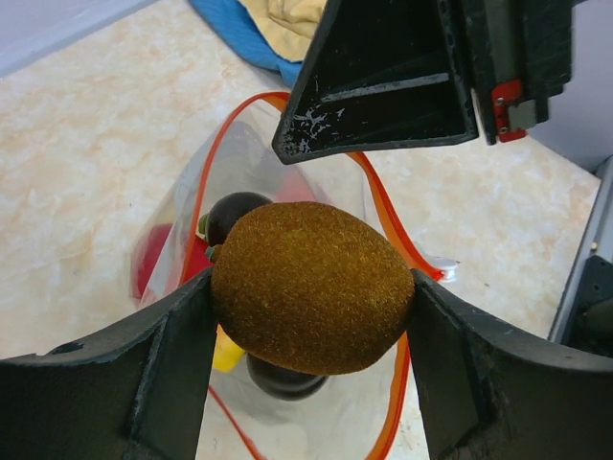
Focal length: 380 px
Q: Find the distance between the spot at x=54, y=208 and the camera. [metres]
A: 0.386 m
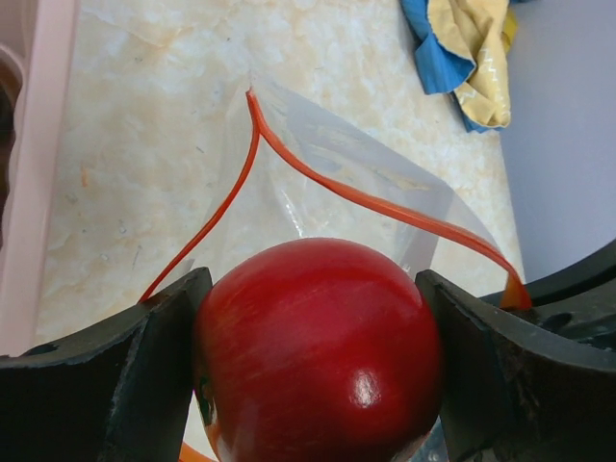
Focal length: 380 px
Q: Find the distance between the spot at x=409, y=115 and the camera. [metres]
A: 0.491 m
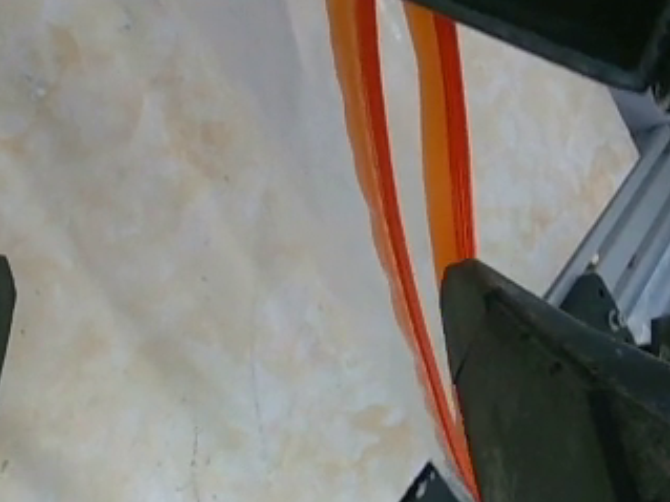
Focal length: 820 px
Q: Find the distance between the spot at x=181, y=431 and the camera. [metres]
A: 0.349 m
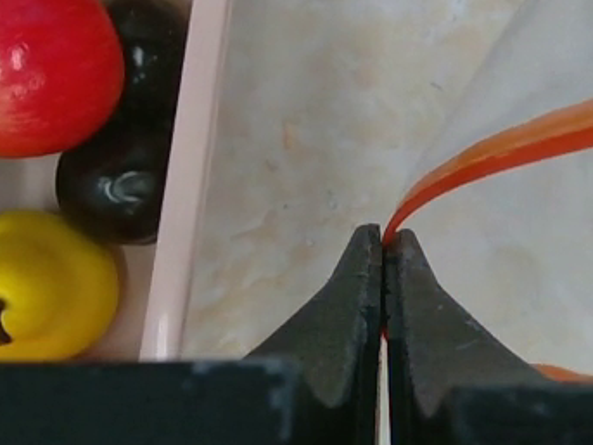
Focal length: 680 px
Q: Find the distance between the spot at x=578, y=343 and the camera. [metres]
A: 0.363 m
